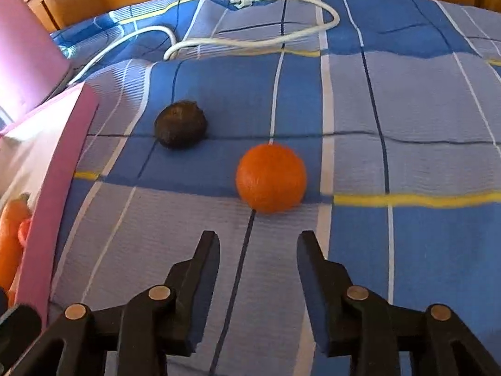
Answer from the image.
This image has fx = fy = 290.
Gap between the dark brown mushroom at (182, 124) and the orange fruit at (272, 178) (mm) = 60
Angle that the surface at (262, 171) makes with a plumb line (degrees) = 68
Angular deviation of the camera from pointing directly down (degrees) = 34
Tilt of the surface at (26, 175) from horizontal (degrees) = 1
